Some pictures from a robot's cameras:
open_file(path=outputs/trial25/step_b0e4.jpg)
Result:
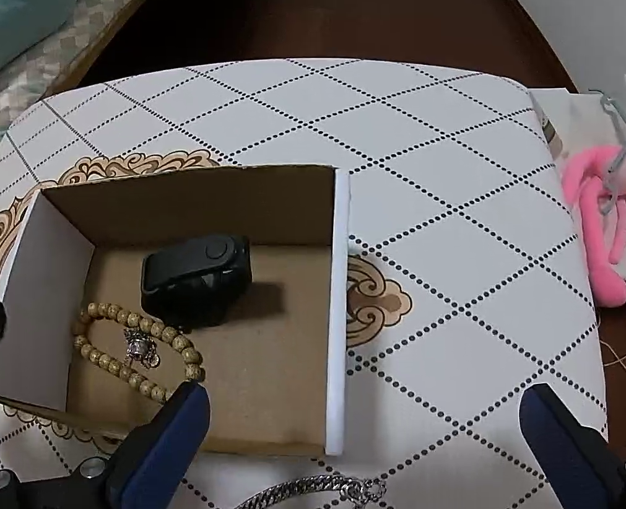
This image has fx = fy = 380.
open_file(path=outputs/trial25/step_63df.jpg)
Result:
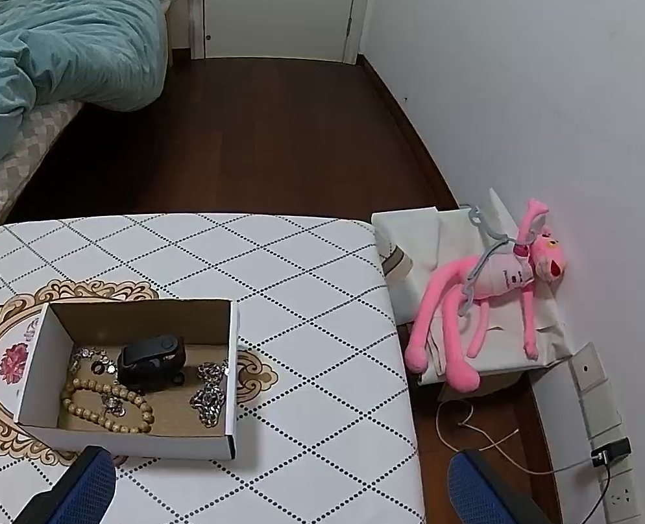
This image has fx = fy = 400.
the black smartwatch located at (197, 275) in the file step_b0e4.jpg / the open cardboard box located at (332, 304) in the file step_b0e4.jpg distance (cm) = 7
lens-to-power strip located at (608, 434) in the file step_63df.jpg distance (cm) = 55
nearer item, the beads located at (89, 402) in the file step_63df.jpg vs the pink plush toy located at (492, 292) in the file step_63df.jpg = beads
